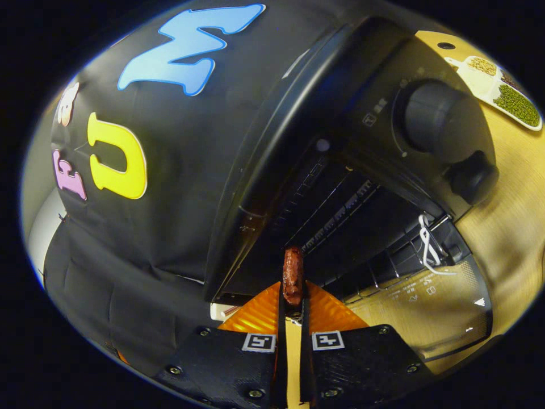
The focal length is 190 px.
The camera is separated from the black electric oven at (322, 130) by 5.7 cm.
The point at (200, 252) appears at a camera distance of 64.3 cm.
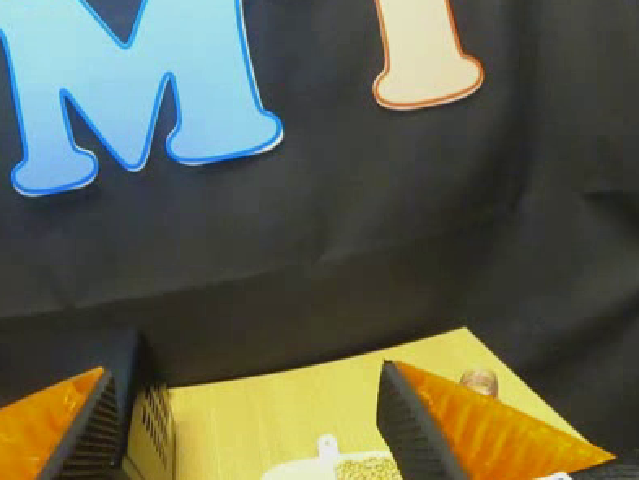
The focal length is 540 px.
The camera is separated from the point at (379, 296) by 73.2 cm.
The point at (467, 365) appears at a camera distance of 69.5 cm.
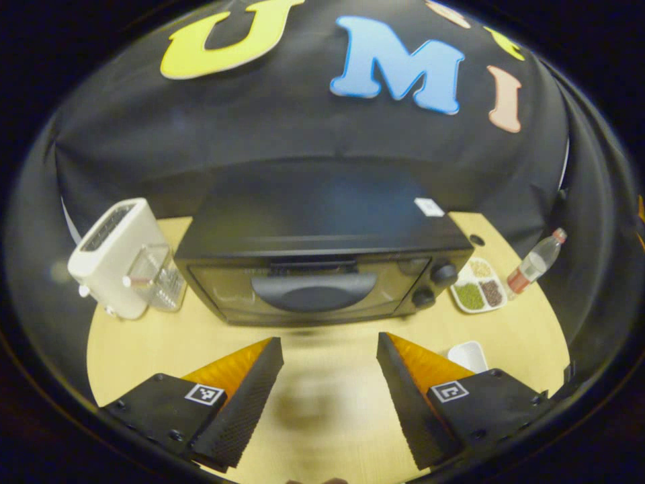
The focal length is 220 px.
The camera is separated from the small white label at (428, 206) by 22.6 cm.
The electric oven at (324, 269) appears at a camera distance of 17.6 cm.
